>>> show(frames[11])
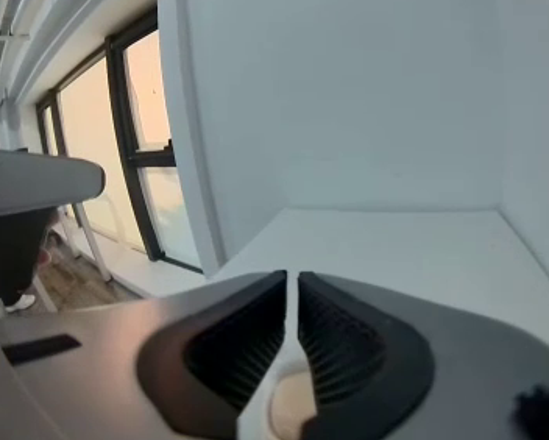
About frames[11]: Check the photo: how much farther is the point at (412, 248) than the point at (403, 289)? 8.2 cm more distance.
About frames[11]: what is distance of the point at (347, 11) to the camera Roughly 41.6 cm from the viewpoint.
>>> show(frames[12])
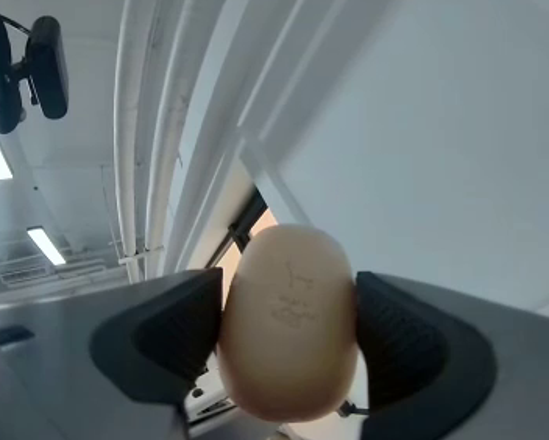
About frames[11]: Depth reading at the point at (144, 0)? About 80.8 cm from the camera.
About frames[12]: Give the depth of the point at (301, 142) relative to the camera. I'd say 81.1 cm.
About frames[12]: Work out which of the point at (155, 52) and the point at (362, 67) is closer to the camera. I'd say the point at (362, 67).
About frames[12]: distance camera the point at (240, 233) About 186.8 cm.
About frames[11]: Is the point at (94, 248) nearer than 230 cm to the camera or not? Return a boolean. true
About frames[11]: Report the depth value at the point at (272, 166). It's 71.6 cm away.
